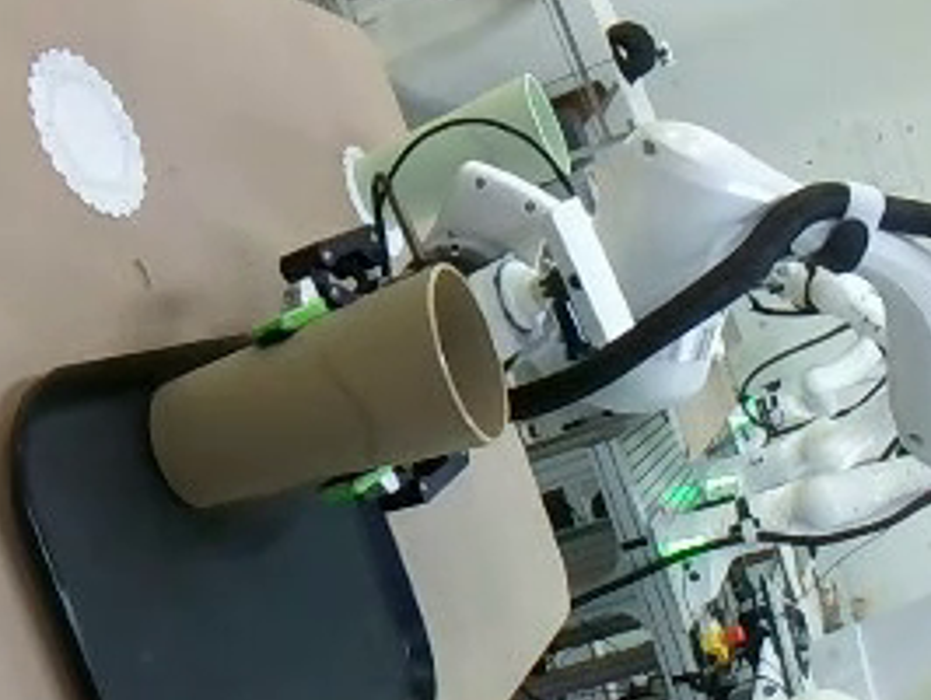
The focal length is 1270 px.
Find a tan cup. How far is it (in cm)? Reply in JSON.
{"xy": [393, 383], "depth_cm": 55.1}
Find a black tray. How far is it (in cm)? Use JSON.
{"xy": [246, 638], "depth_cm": 63.9}
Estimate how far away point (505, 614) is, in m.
1.032
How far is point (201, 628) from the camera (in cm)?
60.6
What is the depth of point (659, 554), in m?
2.387
